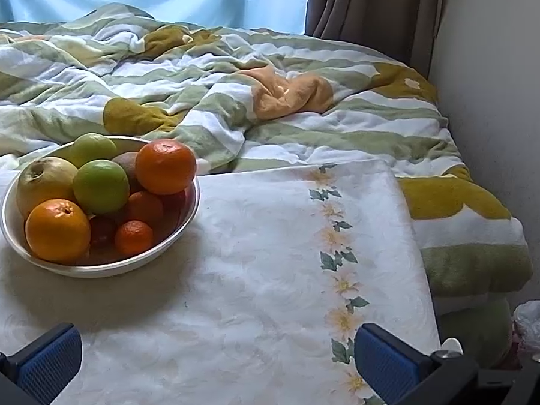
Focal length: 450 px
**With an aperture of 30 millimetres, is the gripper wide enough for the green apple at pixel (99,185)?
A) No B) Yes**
A

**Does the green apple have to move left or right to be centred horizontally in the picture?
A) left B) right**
B

